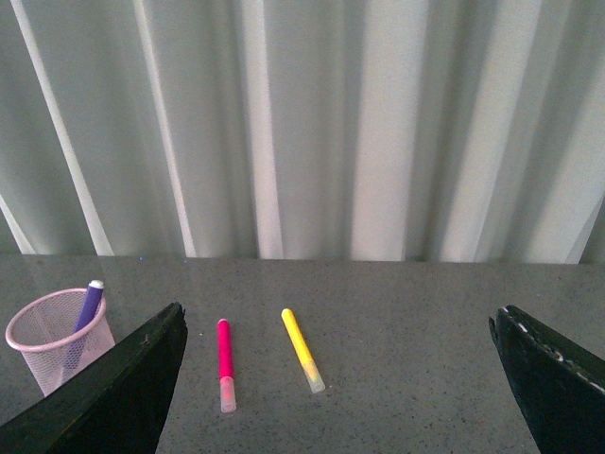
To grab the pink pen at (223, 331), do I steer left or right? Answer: left
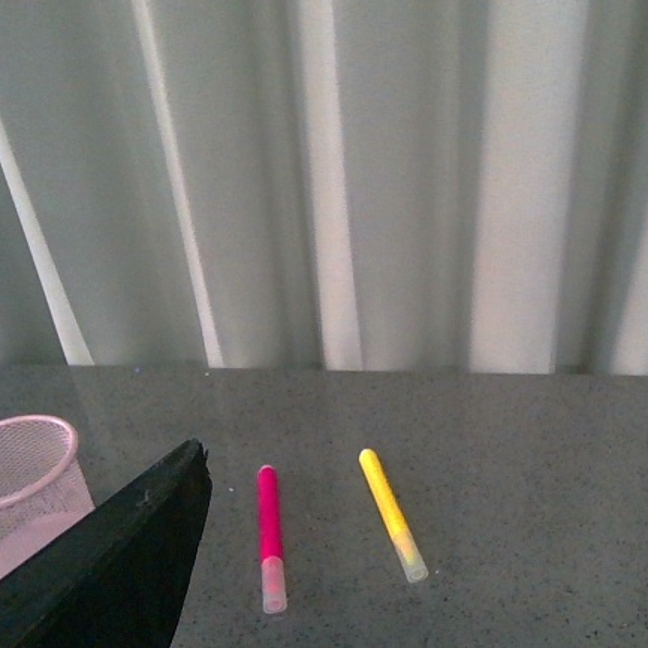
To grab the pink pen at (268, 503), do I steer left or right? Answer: left
